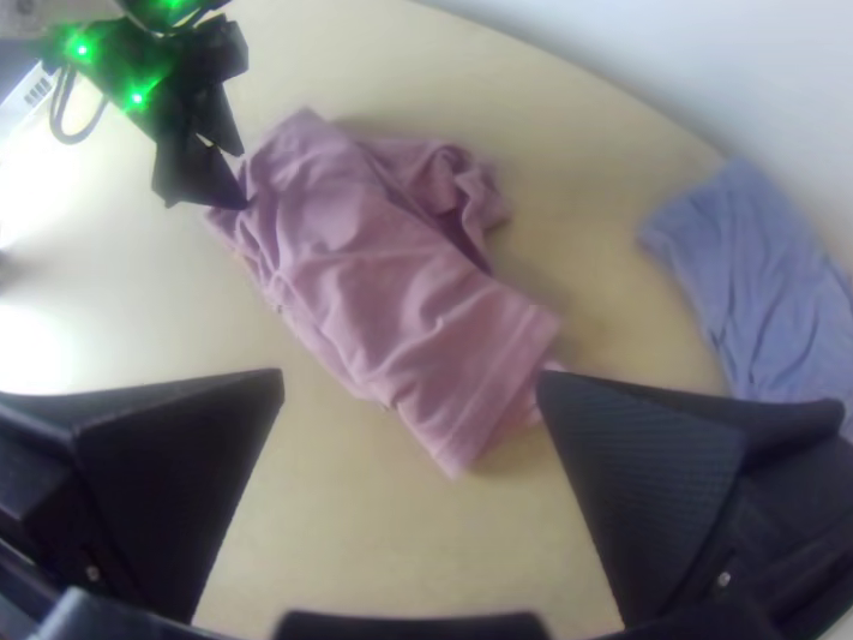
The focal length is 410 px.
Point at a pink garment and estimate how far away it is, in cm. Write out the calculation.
Position in the image: (354, 234)
Endpoints: (310, 350), (500, 198)
Apparent span = √((500 − 310)² + (350 − 198)²) = 243 px
Physical span ≈ 18.2 cm
Distance = focal length × physical span / apparent span = 410 × 18.2 / 243 = 30.7 cm
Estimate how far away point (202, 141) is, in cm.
26.3
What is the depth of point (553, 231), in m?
0.324
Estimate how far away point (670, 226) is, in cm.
29.3
